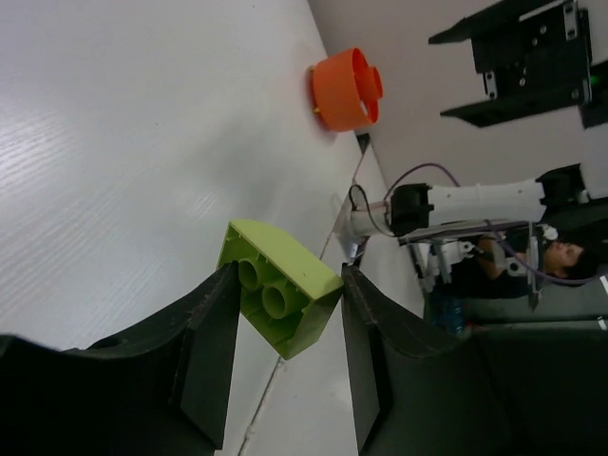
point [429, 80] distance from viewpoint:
86.7 centimetres
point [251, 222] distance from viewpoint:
15.1 centimetres
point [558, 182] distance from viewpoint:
61.7 centimetres
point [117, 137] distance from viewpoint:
32.4 centimetres
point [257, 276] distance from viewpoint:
13.6 centimetres
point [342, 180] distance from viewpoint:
79.2 centimetres
